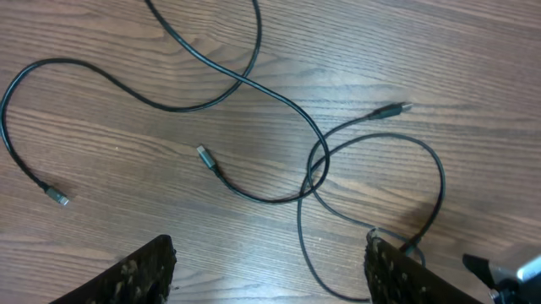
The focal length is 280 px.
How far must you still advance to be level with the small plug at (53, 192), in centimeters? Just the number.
20.5
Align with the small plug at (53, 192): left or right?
left
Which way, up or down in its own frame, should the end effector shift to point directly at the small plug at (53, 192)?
down
